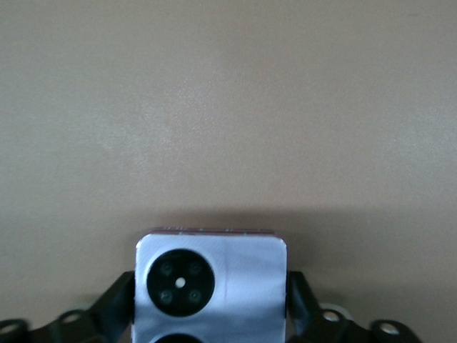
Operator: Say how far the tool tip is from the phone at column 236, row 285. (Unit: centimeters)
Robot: The gap between the jaw tips and the phone at column 236, row 285 is about 3.7cm.
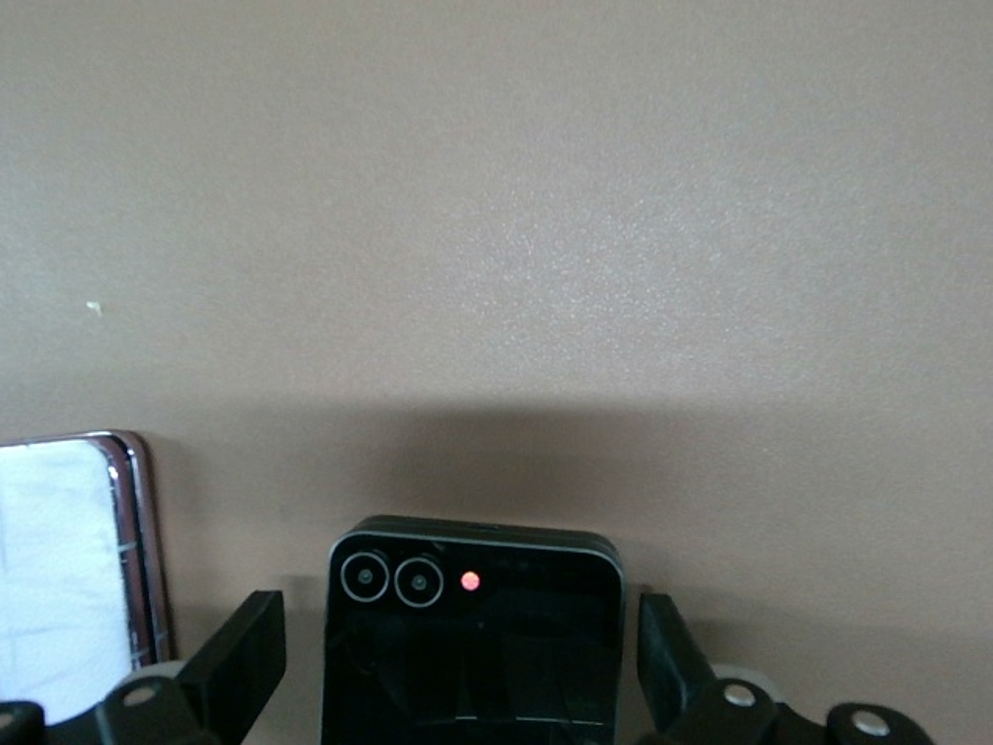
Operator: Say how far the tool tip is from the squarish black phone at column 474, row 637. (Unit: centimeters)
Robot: The gap between the jaw tips and the squarish black phone at column 474, row 637 is about 2.3cm.
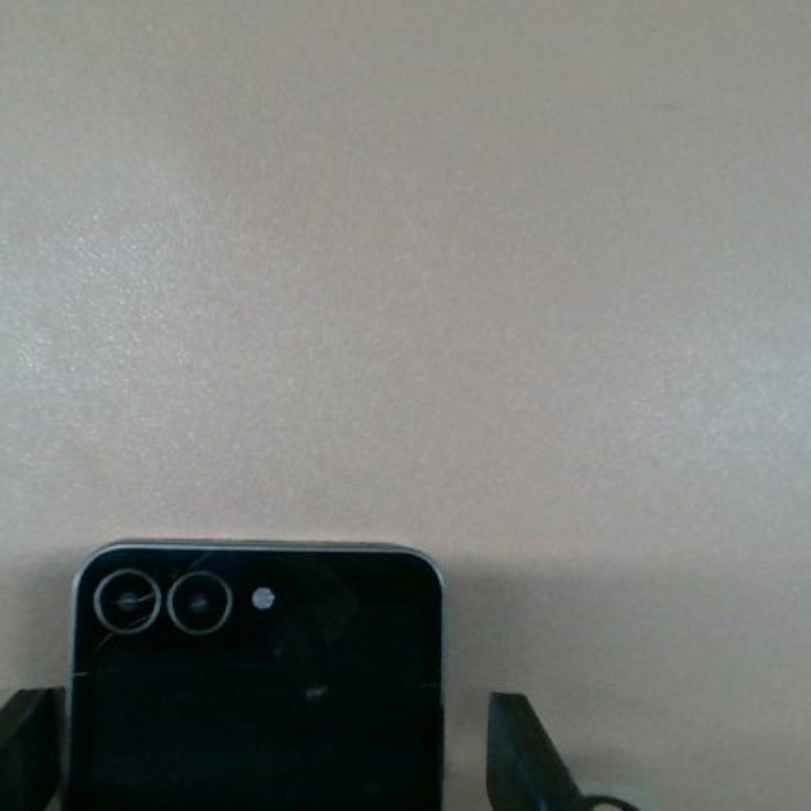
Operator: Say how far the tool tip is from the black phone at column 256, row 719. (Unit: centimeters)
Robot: The gap between the jaw tips and the black phone at column 256, row 719 is about 2.5cm.
